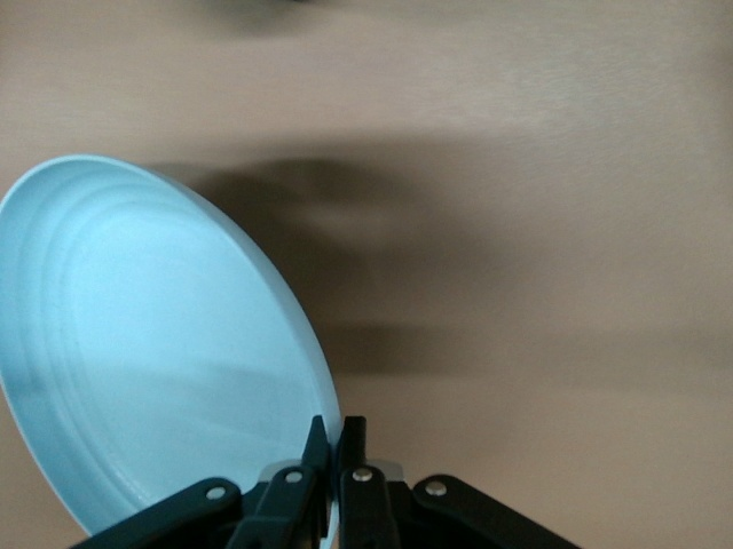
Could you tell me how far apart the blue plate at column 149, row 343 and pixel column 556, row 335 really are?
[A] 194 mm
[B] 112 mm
[A]
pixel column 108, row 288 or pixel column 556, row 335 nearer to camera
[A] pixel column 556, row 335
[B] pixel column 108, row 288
[B]
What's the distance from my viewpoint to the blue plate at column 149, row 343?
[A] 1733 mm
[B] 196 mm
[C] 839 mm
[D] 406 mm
[B]
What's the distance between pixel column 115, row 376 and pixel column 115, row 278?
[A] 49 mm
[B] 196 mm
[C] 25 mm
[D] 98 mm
[A]
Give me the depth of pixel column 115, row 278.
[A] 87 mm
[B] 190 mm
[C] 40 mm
[B]
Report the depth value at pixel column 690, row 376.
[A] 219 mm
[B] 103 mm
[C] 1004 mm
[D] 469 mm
[A]
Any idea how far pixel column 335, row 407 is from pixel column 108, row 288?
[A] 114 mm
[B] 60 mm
[A]
